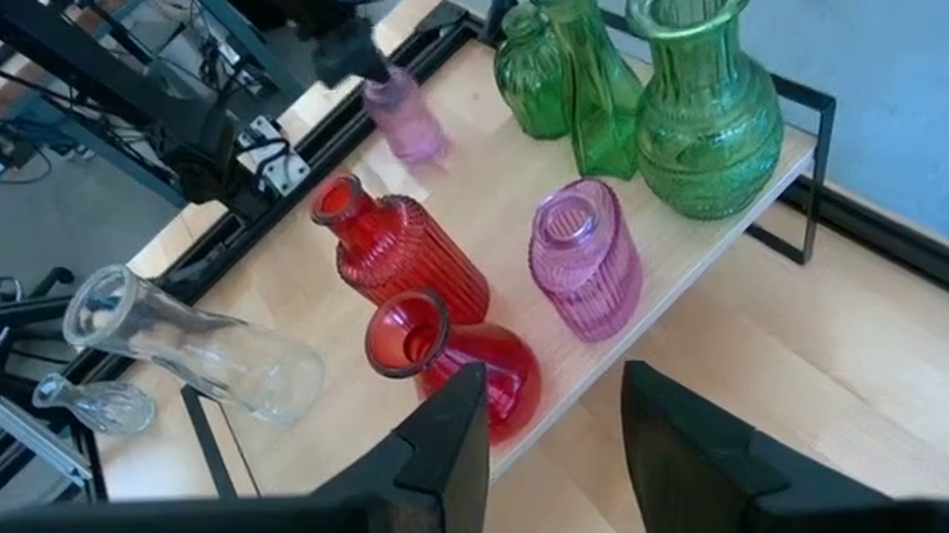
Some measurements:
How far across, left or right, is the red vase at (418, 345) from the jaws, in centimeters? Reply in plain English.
For the fingers to line up with the red vase at (418, 345), the hand should shift 4.6 centimeters left.
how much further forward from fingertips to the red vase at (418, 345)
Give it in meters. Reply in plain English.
Only counting the approach direction, the red vase at (418, 345) is forward of the fingertip plane by 0.132 meters.
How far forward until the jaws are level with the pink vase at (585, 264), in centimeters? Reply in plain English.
In the pointing direction, the distance still to close between the jaws and the pink vase at (585, 264) is 15.3 centimeters.
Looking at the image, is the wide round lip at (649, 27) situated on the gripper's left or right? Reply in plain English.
With respect to the fingers, the wide round lip at (649, 27) is located on the right.
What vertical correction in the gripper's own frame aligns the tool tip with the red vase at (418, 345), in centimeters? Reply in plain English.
In the tool frame, the vertical correction needed to align with the red vase at (418, 345) is 5.4 centimeters down.
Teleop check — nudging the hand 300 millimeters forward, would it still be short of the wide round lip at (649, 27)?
no
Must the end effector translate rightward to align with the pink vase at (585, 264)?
yes
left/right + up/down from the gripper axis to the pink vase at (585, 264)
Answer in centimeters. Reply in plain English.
The in-plane displacement from the gripper axis to the pink vase at (585, 264) amounts to 3.2 centimeters right and 2.1 centimeters down.
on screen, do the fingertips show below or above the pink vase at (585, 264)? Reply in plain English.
The fingertips appear below the pink vase at (585, 264) in the frame.
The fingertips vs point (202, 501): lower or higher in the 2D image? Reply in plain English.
The fingertips are higher in the 2D image.
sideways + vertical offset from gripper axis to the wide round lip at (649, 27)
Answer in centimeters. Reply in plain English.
In the gripper frame, pointing the fingers straight at the wide round lip at (649, 27) calls for a shift of 5.2 centimeters right and 8.1 centimeters up.
